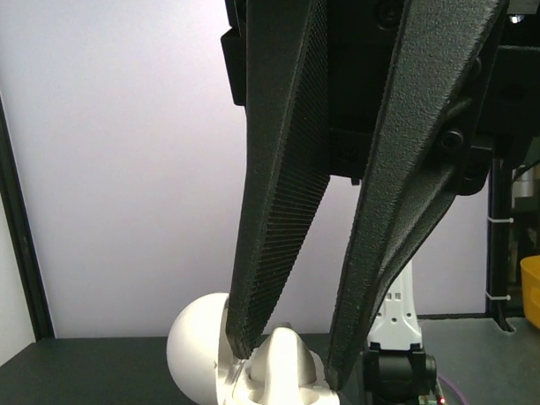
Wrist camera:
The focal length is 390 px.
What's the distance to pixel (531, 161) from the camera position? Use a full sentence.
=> From the lens, pixel (531, 161) is about 27.4 inches away.
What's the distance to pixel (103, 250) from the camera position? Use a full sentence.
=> From the lens, pixel (103, 250) is about 34.3 inches away.
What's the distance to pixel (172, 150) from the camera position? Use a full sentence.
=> From the lens, pixel (172, 150) is about 31.7 inches away.
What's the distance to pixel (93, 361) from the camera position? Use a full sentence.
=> From the lens, pixel (93, 361) is about 30.2 inches away.
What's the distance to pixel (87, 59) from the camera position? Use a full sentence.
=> From the lens, pixel (87, 59) is about 31.1 inches away.
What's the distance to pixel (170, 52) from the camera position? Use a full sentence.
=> From the lens, pixel (170, 52) is about 30.1 inches away.
